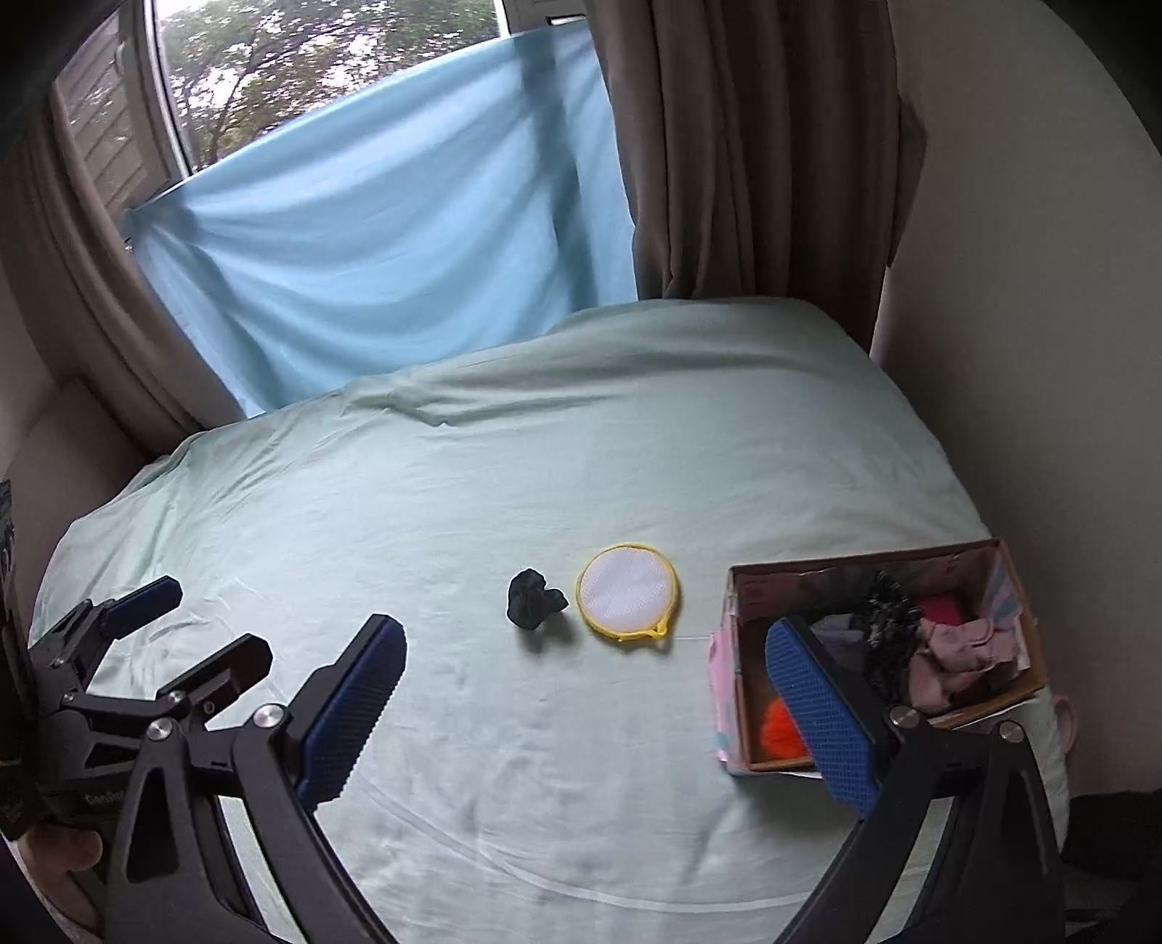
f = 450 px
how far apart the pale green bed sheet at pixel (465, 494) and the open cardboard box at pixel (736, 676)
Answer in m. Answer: Around 0.396 m, point to point.
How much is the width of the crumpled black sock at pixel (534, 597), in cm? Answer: It's about 4.6 cm across.
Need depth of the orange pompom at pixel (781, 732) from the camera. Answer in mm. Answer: Approximately 261 mm.
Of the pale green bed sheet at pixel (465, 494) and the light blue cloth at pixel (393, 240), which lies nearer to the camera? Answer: The pale green bed sheet is nearer the lens.
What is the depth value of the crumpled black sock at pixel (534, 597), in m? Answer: The camera is 0.422 m from the crumpled black sock at pixel (534, 597).
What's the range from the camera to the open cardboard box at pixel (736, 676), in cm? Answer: Maybe 27.8 cm.
